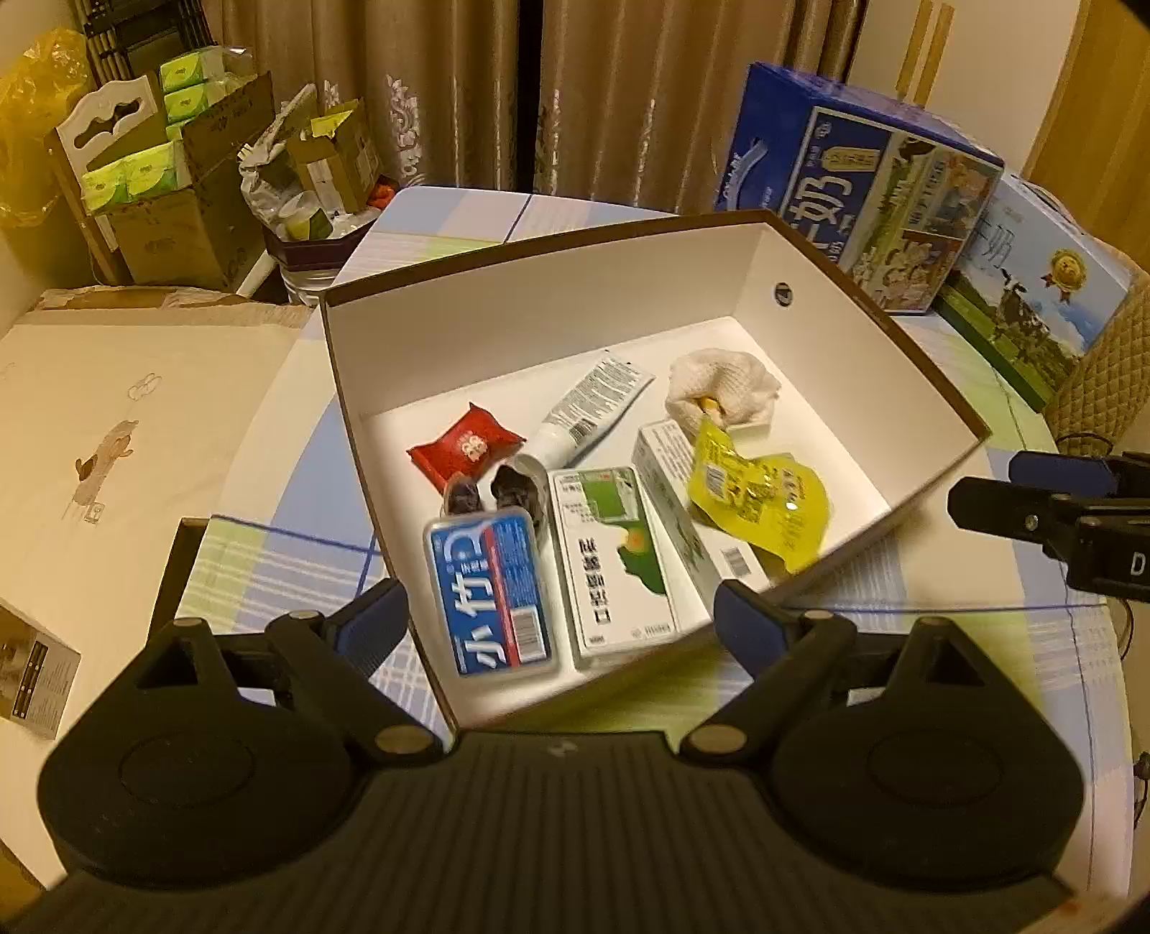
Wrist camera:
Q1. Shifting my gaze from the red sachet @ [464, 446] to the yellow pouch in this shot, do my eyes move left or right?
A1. right

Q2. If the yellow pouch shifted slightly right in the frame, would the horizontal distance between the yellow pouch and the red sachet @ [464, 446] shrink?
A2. no

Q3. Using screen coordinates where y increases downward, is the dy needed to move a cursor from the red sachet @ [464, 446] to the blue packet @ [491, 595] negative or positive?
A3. positive

